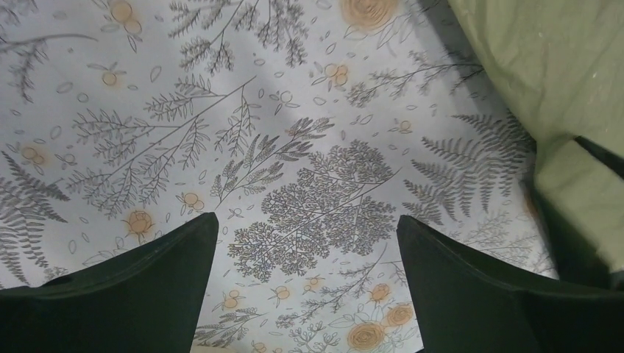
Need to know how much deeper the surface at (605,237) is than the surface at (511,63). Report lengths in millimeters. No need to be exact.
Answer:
50
